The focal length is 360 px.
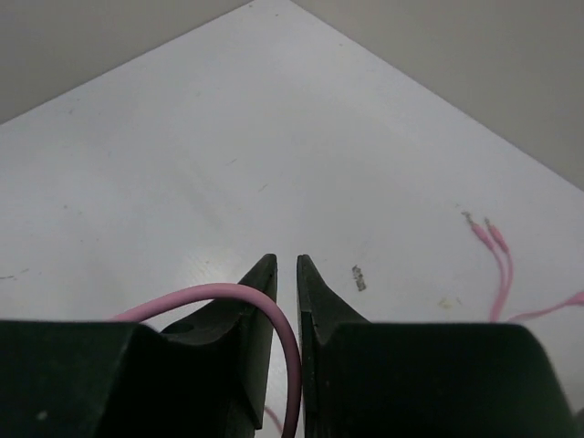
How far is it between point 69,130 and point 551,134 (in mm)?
683

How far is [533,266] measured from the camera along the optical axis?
1.377 ft

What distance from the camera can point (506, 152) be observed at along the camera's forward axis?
1.658ft

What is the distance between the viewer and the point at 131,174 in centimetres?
49.8

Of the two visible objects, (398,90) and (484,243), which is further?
(398,90)

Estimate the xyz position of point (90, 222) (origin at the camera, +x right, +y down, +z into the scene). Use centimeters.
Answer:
(-27.2, 0.8, 46.1)

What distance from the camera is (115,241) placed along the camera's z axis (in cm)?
44.7

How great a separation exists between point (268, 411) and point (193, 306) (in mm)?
138

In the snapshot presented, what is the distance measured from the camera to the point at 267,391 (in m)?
0.360

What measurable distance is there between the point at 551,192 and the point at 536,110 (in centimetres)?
10.9

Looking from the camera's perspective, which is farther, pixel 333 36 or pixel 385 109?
pixel 333 36

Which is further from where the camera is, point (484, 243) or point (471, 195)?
point (471, 195)

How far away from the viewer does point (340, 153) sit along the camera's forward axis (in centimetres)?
51.0

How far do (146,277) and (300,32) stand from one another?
0.504 metres

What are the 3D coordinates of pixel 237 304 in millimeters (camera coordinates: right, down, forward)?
(-16, 23, 92)

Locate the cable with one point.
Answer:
(228, 294)

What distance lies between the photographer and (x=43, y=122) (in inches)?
21.66

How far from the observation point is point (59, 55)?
1.796 ft
